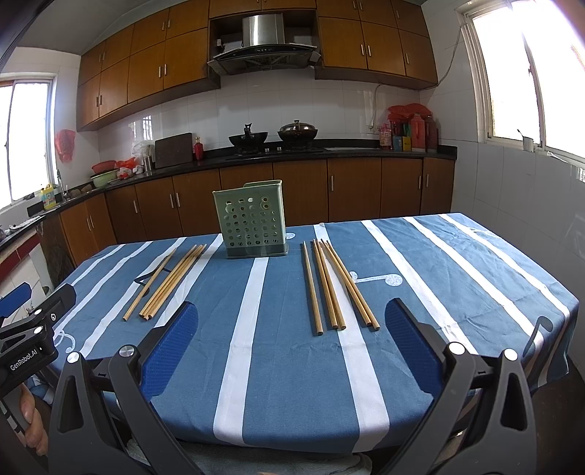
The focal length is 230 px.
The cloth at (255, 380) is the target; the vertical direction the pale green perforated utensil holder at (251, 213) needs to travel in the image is down.
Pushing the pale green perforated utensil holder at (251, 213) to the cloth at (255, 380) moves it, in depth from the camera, closer
